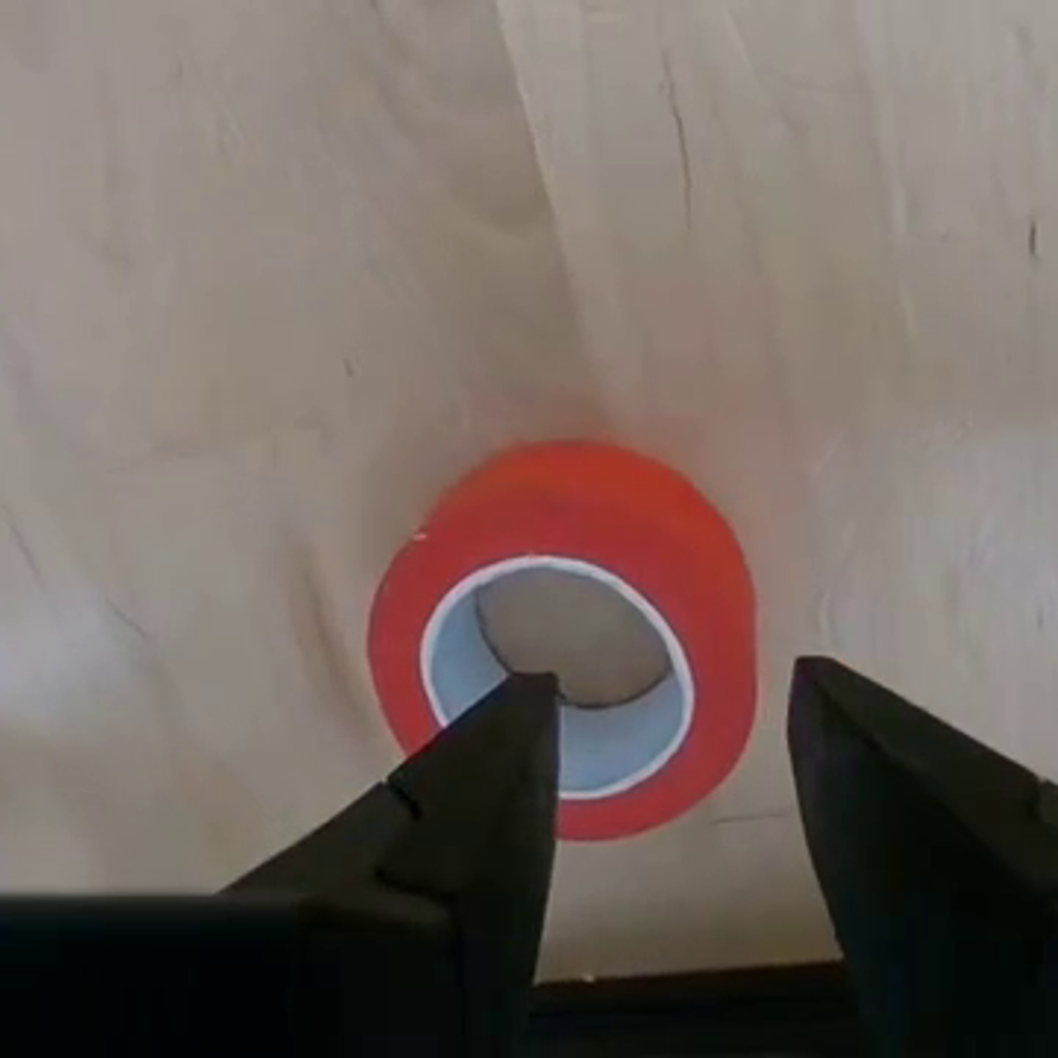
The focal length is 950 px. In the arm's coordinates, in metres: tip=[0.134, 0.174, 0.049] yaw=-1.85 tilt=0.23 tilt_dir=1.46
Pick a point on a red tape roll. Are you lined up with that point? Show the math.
Red tape roll: pixel (580, 509)
Going straight down, the gripper lands at: (691, 604)
Offset right in the picture ≈ -0.016 m
Offset up in the picture ≈ 0.012 m
Picture right, in the arm's axes = (cos(yaw), sin(yaw)) = (cos(-1.85), sin(-1.85)) = (-0.276, -0.961)
Picture up, in the arm's axes = (-sin(yaw), cos(yaw)) = (0.961, -0.276)
Move = offset right × picture right + offset up × picture up = -0.016 × (-0.276, -0.961) + 0.012 × (0.961, -0.276) = (0.016, 0.012) m
Goal = tip + move = (0.134, 0.174) + (0.016, 0.012) = (0.150, 0.186) m
Distance to move = √(0.016² + 0.012²) = 0.02000 m
Lined up (within 0.02 m)? 0.02000 ≥ 0.02, so no
